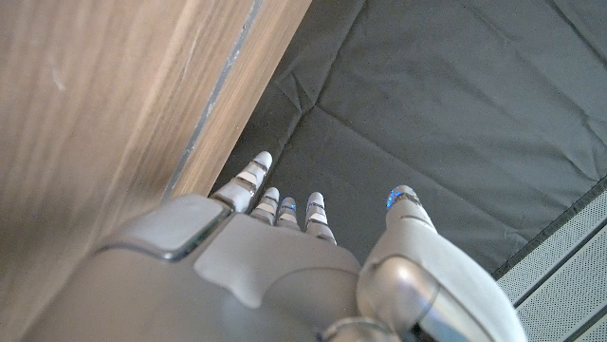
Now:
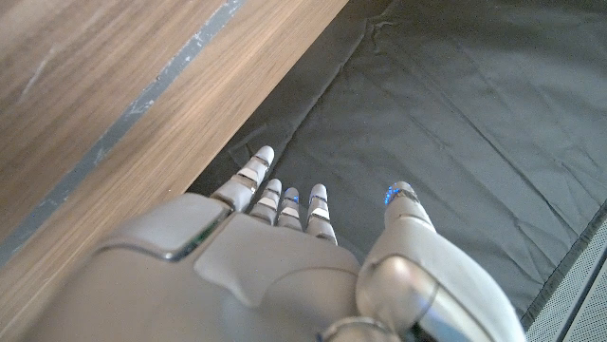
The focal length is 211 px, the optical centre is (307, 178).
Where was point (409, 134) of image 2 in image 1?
[470, 31]
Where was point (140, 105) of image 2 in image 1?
[231, 58]
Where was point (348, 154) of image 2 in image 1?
[397, 67]
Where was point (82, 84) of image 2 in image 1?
[207, 52]
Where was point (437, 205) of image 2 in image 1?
[493, 112]
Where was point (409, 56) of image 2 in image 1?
out of view
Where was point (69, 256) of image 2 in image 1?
[190, 189]
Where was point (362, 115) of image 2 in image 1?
[415, 16]
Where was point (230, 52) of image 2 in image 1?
out of view
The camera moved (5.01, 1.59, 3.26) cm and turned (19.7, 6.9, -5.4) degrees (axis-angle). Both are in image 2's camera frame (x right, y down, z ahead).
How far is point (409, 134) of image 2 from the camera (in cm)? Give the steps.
Match in image 1: (470, 31)
Lens distortion: small, but non-square pixels can throw off triangulation
Estimated depth ≈ 48.7 cm
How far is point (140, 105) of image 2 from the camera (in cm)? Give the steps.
Match in image 1: (231, 58)
Lens distortion: small, but non-square pixels can throw off triangulation
Estimated depth ≈ 17.1 cm
